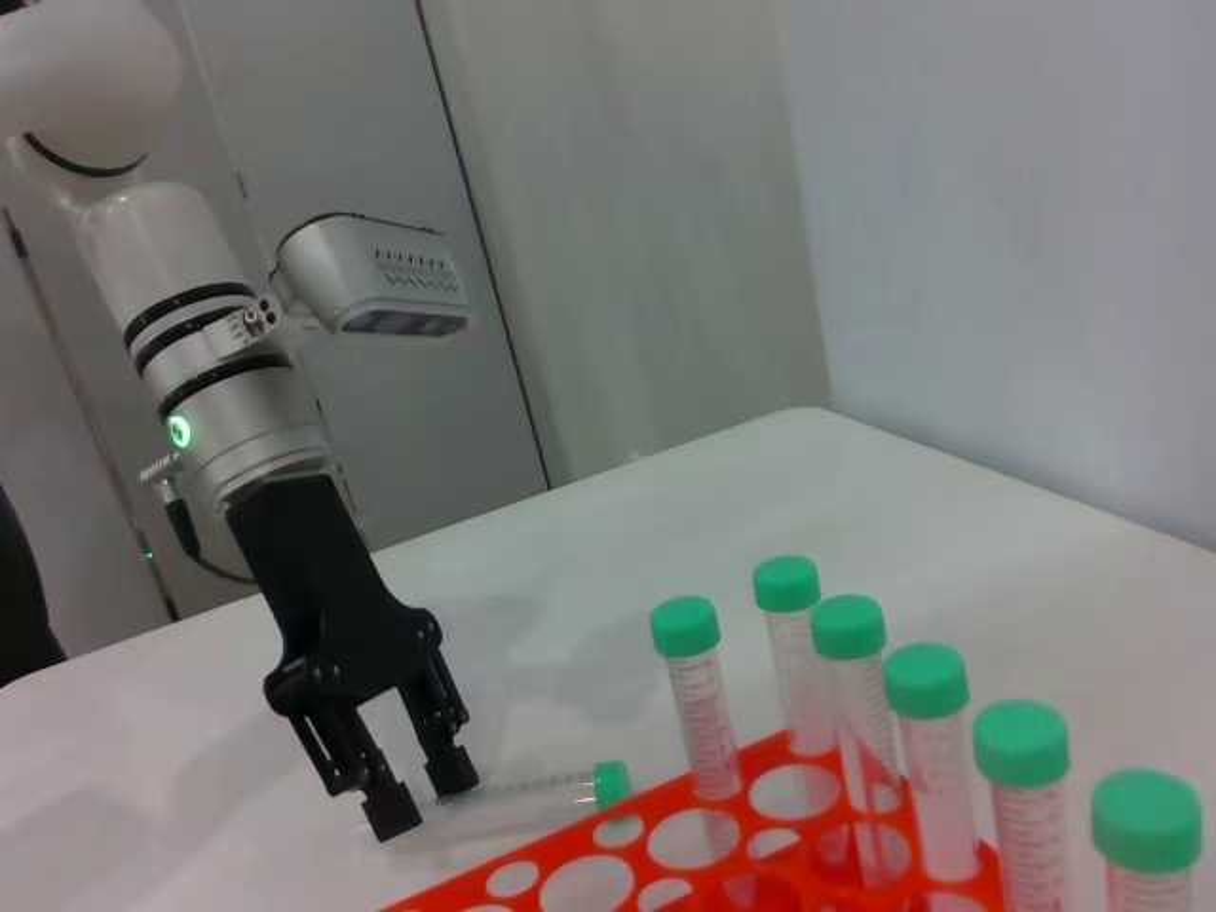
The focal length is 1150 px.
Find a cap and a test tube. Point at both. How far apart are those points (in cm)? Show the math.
Cap: pixel (1146, 812), depth ≈ 23.1 cm
Test tube: pixel (1019, 732), depth ≈ 26.2 cm
Difference across the image ≈ 1.7 cm
Depth difference = 26.2 - 23.1 = 3.1 cm
Total distance = √(difference across the image² + depth difference²) = √(1.7² + 3.1²) = 3.5 cm
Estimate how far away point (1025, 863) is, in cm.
27.7
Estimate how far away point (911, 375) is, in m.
0.771
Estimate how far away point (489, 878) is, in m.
0.363
